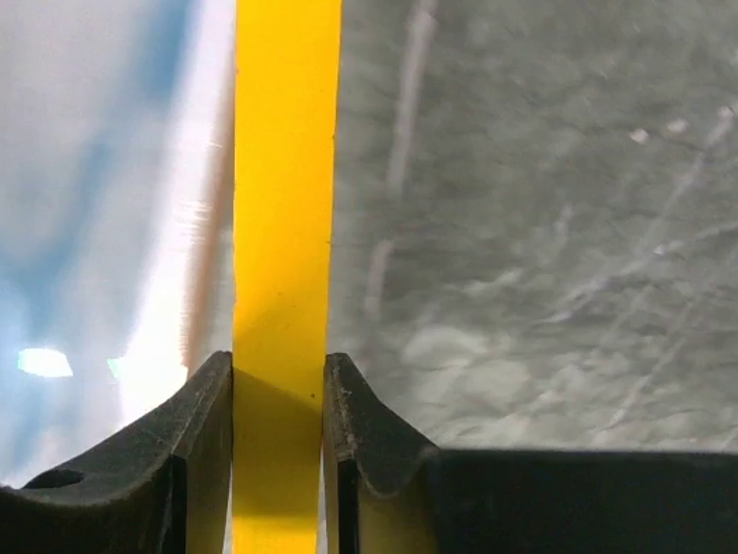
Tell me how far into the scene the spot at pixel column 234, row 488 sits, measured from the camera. 13.4 centimeters
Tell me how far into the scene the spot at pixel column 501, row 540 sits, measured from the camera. 3.1 centimeters
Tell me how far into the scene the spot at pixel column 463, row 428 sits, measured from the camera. 21.1 centimeters
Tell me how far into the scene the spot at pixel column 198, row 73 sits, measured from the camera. 18.3 centimeters
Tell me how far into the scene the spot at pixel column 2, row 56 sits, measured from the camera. 18.2 centimeters
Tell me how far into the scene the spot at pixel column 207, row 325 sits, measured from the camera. 20.2 centimeters
